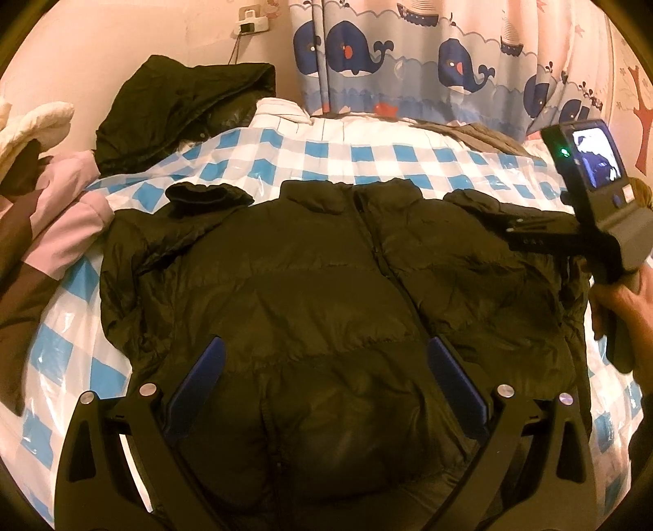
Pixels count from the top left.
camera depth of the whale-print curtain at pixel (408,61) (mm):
631
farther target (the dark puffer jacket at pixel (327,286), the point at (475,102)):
point at (475,102)
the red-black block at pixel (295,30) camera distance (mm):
Not in view
